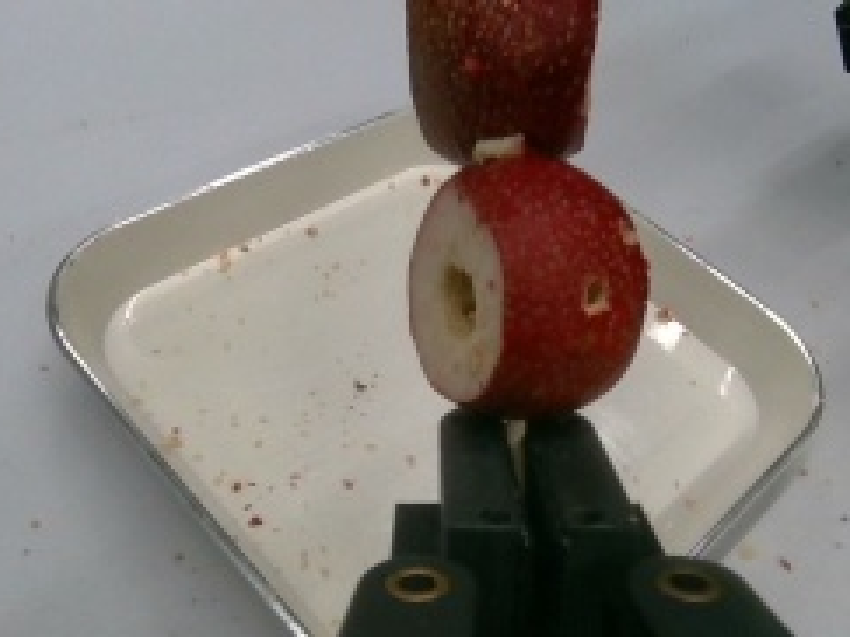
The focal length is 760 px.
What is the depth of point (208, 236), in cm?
20.3
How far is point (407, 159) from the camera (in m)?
0.24
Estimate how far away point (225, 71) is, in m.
0.26
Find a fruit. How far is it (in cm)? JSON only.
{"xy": [526, 253], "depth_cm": 7.4}
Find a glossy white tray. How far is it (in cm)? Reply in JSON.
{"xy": [225, 302], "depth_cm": 19.8}
